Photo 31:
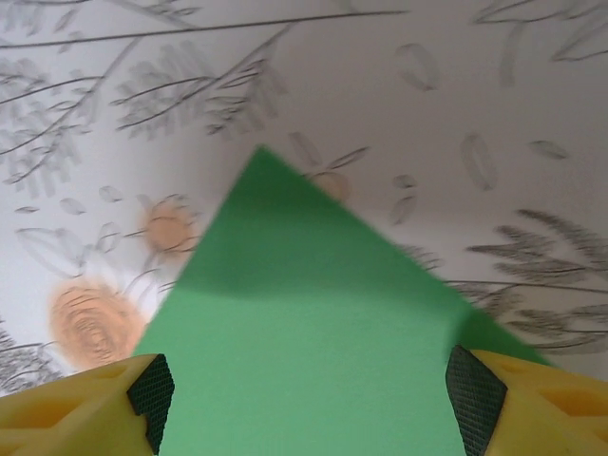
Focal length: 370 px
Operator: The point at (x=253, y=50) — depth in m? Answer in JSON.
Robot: {"value_m": 0.086}
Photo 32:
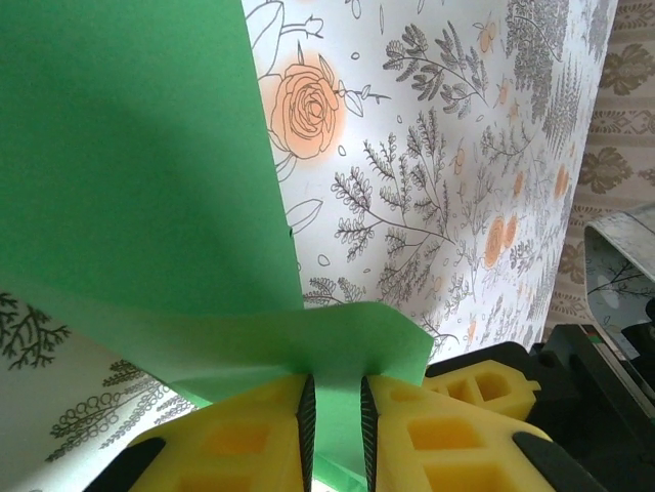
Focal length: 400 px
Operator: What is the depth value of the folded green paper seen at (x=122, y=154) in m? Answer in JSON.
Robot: {"value_m": 0.072}
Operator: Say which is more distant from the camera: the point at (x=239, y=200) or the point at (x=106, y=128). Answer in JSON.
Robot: {"value": "point at (x=239, y=200)"}
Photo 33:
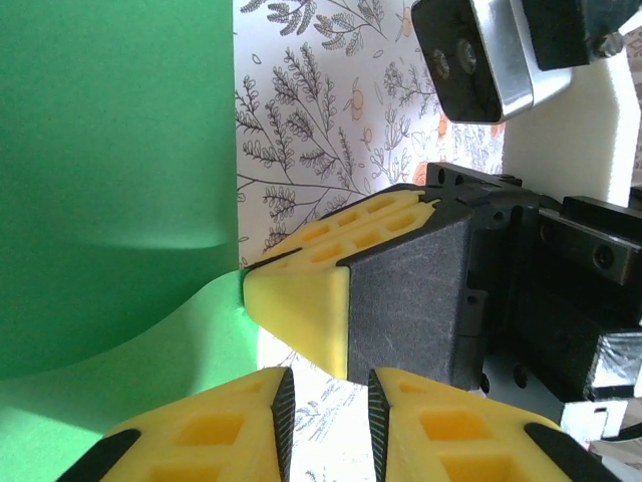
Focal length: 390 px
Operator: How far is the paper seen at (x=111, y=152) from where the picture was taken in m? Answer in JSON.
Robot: {"value_m": 0.095}
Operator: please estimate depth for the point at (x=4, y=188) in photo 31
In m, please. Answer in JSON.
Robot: {"value_m": 0.118}
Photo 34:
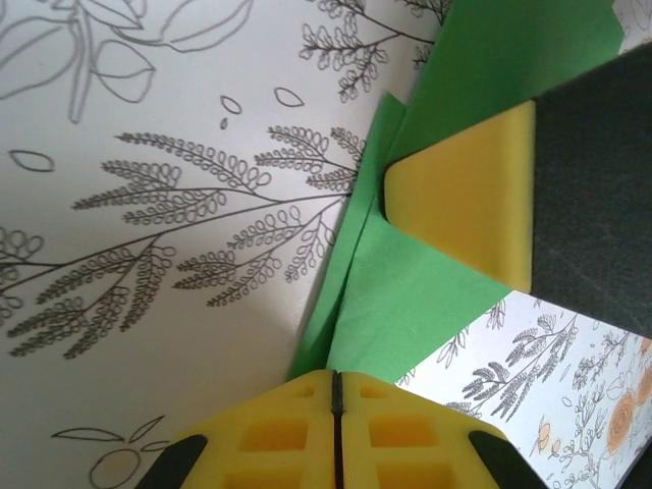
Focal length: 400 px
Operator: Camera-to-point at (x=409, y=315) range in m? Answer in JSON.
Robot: {"value_m": 0.115}
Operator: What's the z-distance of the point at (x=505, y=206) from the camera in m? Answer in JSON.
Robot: {"value_m": 0.073}
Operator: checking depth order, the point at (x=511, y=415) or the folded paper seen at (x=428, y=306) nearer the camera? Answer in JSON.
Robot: {"value": "folded paper seen at (x=428, y=306)"}
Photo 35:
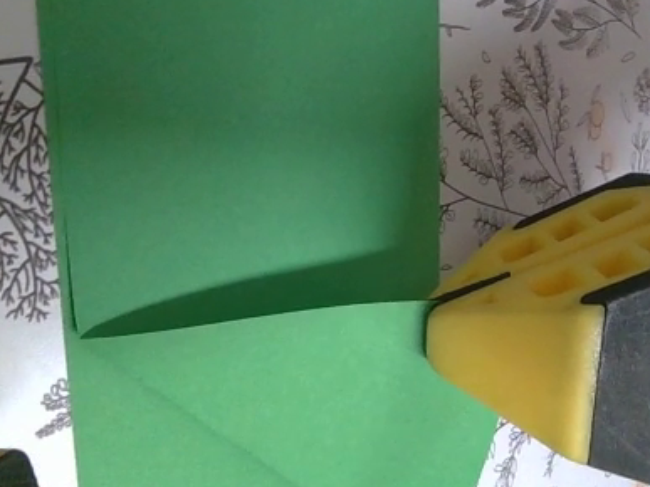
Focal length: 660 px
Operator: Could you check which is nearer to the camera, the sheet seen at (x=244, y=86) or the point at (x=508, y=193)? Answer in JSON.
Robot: {"value": "sheet seen at (x=244, y=86)"}
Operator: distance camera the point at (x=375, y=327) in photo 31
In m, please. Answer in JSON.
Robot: {"value_m": 0.101}
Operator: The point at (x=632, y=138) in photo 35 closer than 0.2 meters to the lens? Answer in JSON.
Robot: {"value": false}
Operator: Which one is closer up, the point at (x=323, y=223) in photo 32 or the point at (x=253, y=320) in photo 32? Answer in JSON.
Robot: {"value": "point at (x=253, y=320) in photo 32"}
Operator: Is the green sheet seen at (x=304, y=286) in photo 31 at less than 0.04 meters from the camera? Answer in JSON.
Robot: {"value": false}
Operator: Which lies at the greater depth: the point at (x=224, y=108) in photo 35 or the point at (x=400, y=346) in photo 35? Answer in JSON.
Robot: {"value": "point at (x=400, y=346) in photo 35"}
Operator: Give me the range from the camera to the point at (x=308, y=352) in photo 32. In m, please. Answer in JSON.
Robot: {"value_m": 0.088}
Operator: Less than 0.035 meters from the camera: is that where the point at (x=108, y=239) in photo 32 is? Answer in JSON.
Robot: {"value": false}
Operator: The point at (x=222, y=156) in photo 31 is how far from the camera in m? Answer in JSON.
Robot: {"value_m": 0.096}
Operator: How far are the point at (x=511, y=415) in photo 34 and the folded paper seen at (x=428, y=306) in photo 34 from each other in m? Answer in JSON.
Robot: {"value_m": 0.083}
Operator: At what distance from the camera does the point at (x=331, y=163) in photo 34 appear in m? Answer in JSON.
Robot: {"value_m": 0.094}
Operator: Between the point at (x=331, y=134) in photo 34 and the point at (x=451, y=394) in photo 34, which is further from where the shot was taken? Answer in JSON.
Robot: {"value": "point at (x=451, y=394) in photo 34"}
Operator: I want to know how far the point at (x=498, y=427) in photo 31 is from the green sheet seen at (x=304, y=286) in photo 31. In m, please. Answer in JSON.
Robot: {"value_m": 0.054}
